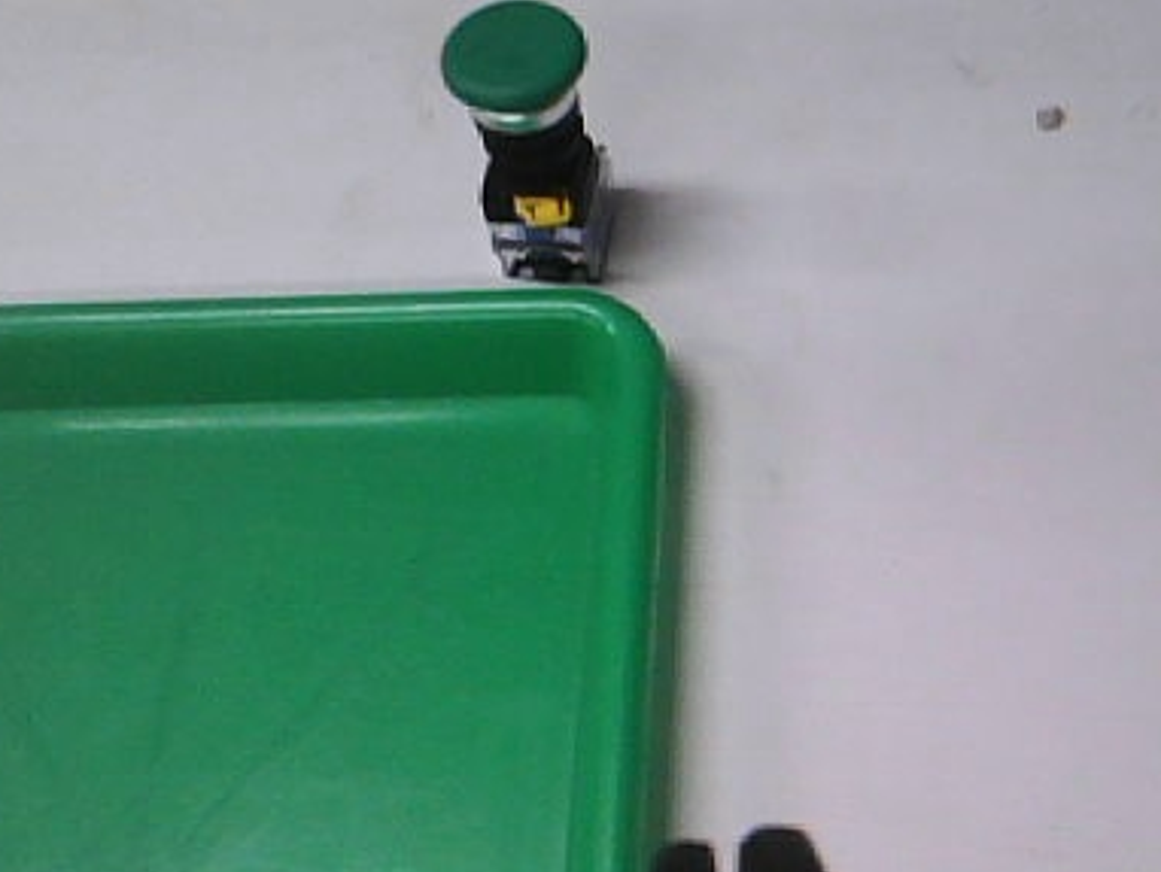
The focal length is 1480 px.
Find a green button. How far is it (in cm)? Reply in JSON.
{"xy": [512, 56], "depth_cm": 39.2}
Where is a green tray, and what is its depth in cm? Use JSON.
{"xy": [208, 633], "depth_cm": 40.2}
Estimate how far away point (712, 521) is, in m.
0.407
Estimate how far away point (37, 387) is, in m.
0.433
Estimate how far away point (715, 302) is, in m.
0.444
